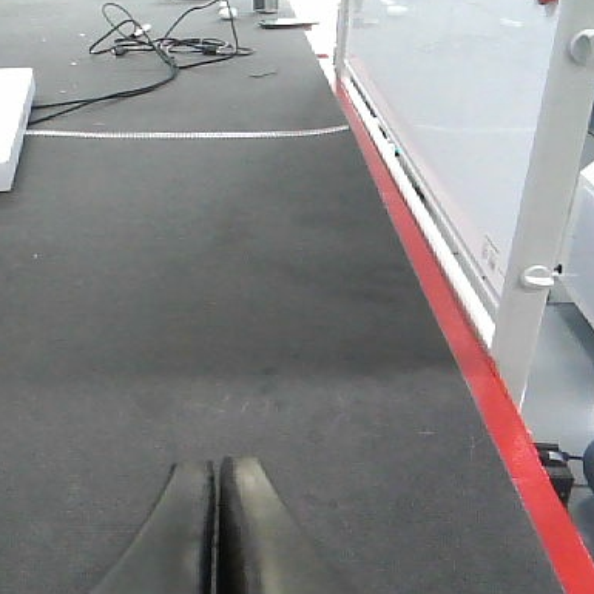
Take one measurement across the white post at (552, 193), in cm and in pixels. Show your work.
Physical size ≈ 3.6 cm
Endpoints: (524, 187), (570, 197)
Size in pixels = √((570 - 524)² + (197 - 187)²) = 47 px
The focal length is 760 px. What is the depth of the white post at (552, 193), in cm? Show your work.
Depth = focal length × physical size / size in pixels = 760 × 3.6 / 47 = 58.2 cm
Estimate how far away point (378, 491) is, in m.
0.57
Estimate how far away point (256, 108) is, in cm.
144.8
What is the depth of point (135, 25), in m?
2.10
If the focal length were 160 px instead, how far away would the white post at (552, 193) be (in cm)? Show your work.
Depth = focal length × physical size / size in pixels = 160 × 3.6 / 47 = 12.3 cm
